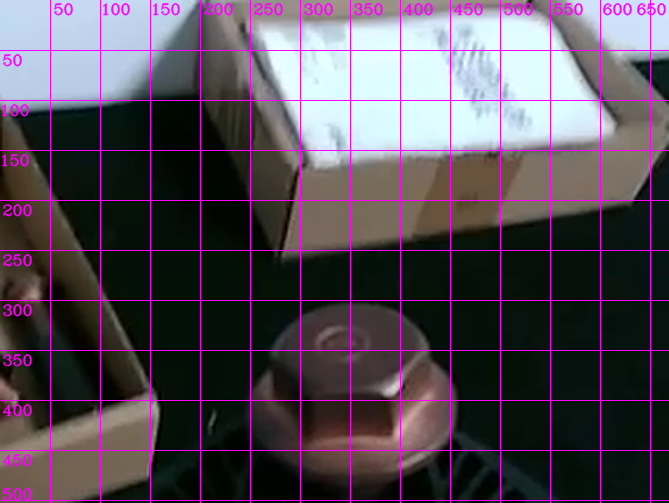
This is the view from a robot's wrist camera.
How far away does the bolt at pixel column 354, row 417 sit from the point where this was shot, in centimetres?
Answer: 10.8
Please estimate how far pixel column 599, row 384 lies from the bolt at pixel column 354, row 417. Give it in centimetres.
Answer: 33.0
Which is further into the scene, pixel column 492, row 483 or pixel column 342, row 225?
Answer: pixel column 342, row 225
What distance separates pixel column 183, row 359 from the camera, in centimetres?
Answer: 39.4
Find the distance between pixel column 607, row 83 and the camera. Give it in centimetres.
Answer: 49.4
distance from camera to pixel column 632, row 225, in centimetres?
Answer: 49.0
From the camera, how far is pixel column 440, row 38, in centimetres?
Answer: 49.7
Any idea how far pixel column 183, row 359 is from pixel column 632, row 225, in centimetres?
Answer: 22.5
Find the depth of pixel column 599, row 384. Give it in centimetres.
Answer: 41.8
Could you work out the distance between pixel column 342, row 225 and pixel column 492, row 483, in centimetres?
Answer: 32.8
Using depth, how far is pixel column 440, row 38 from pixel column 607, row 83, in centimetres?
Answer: 8.2
